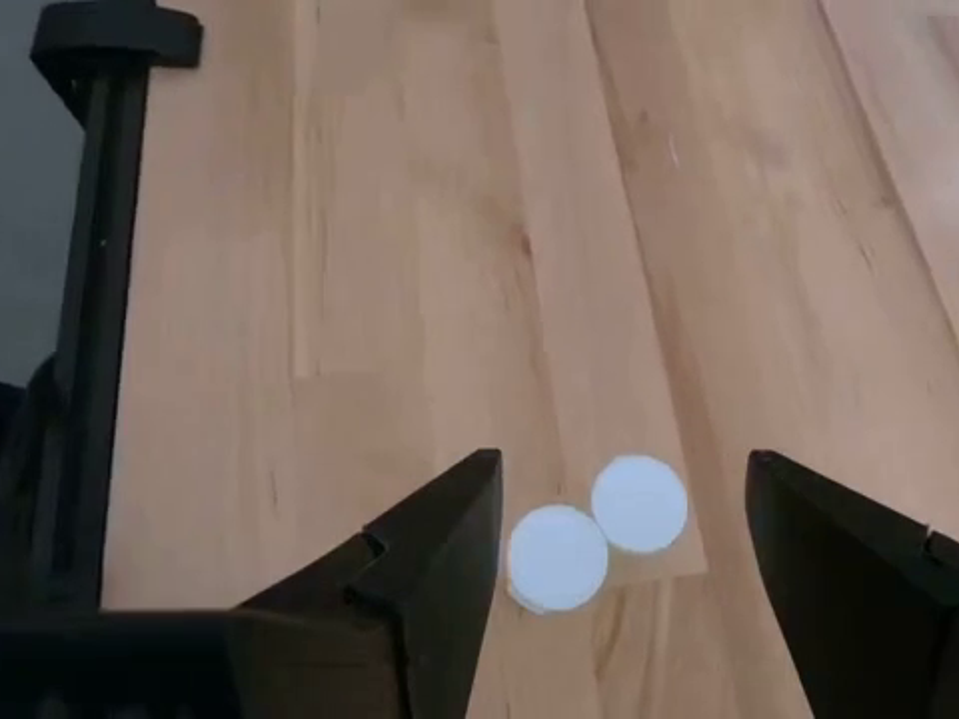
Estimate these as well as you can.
Query: How far sideways, vertically and forward or back is the white cap at (640, 492) from the tool tip?
A. 1 centimeter right, then 4 centimeters down, then 6 centimeters forward
B. 1 centimeter right, then 4 centimeters up, then 6 centimeters forward
Result: A. 1 centimeter right, then 4 centimeters down, then 6 centimeters forward
